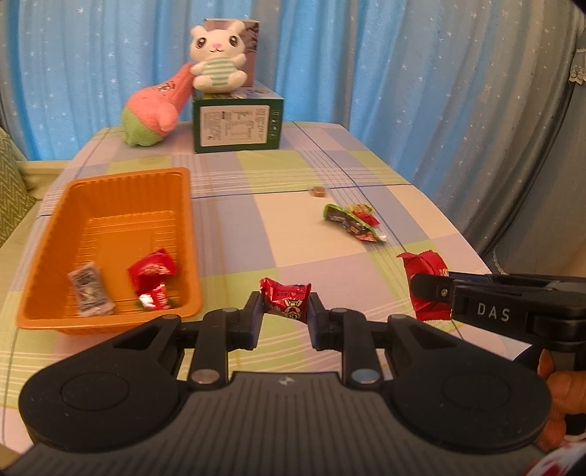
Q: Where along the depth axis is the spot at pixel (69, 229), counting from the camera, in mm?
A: Roughly 310 millimetres
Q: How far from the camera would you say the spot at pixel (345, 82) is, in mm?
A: Roughly 783 millimetres
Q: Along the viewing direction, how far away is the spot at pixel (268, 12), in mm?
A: Roughly 614 millimetres
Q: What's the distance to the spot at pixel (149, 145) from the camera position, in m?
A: Roughly 0.589 metres
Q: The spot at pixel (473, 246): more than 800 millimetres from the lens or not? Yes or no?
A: Yes
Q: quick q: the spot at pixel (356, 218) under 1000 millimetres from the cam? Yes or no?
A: Yes
